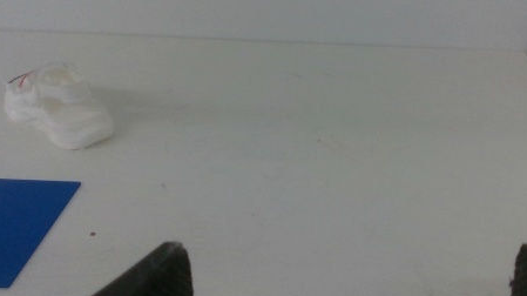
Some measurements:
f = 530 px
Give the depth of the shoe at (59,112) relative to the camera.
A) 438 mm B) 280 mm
A
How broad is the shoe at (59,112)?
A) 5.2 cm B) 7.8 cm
A
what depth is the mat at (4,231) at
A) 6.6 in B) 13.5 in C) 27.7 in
B
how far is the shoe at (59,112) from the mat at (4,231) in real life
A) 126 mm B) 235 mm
A
